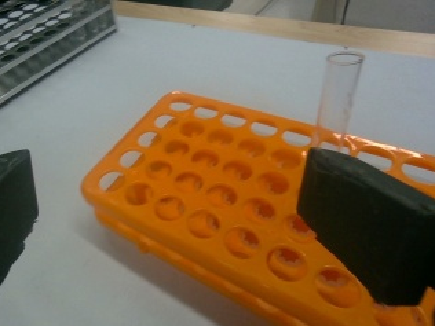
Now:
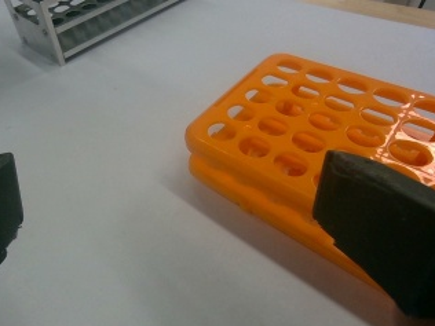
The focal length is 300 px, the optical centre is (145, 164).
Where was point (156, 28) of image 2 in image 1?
[80, 68]
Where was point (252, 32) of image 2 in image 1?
[168, 62]
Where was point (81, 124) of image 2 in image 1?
hidden
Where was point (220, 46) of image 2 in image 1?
[138, 80]
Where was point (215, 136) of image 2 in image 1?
[106, 187]
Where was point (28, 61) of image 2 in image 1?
out of view
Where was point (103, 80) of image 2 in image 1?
[27, 129]
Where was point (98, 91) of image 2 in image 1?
[21, 141]
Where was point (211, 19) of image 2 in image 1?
[131, 53]
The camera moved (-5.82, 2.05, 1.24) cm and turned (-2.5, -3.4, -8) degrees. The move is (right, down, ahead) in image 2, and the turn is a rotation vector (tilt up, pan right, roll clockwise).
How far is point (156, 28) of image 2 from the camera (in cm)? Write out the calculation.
Match in image 1: (80, 68)
Lens distortion: small
Without the rotation = (80, 68) rotated by (2.5, 3.4, 8) degrees = (112, 47)
Parallax in x = 112 - 156 = -44 px
Pixels from centre = 112 - 145 = -33 px
Depth = (focal length * move right - pixels from centre * move ahead) / parallax = (300 * (-5.82) - (-33) * 1.24) / (-44) = (-1746 - (-40.92)) / (-44) = -1705.08 / (-44) = 38.8 cm
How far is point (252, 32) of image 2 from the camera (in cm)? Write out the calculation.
Match in image 1: (168, 62)
Lens distortion: small
Without the rotation = (168, 62) rotated by (2.5, 3.4, 8) degrees = (202, 52)
Parallax in x = 202 - 252 = -50 px
Pixels from centre = 202 - 145 = 57 px
Depth = (focal length * move right - pixels from centre * move ahead) / parallax = (300 * (-5.82) - 57 * 1.24) / (-50) = (-1746 - 70.68) / (-50) = -1816.68 / (-50) = 36.3 cm
